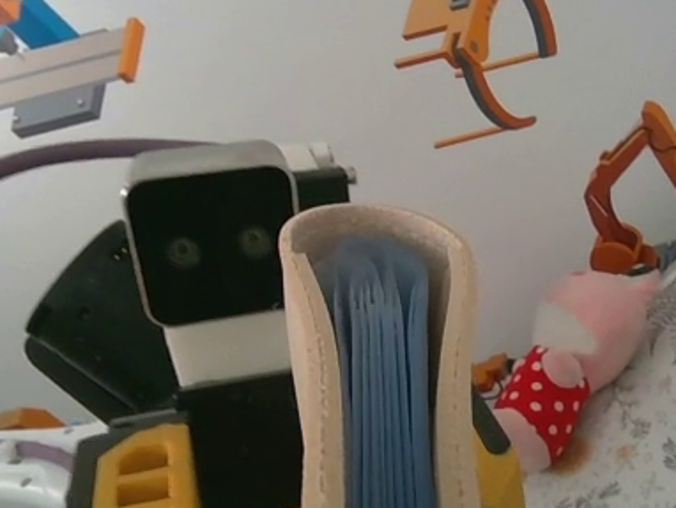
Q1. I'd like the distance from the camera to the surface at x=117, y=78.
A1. It's about 642 millimetres away.

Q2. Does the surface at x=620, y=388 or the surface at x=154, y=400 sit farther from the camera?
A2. The surface at x=620, y=388, by depth.

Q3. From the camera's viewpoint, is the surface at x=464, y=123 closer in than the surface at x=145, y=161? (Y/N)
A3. N

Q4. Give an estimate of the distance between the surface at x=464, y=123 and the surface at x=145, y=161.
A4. Best guess: 527 millimetres.

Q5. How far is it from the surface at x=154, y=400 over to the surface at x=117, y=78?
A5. roughly 453 millimetres

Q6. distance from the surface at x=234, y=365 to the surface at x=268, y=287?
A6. I'd say 24 millimetres.

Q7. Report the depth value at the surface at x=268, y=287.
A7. Approximately 190 millimetres.

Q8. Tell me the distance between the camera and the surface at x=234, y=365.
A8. 194 millimetres or so.

